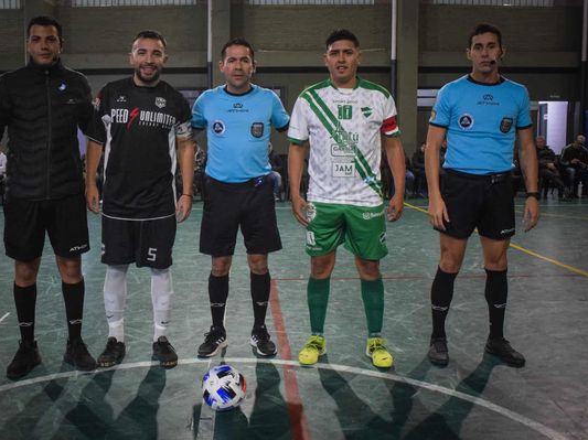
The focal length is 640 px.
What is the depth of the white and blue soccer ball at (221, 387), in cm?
310.0
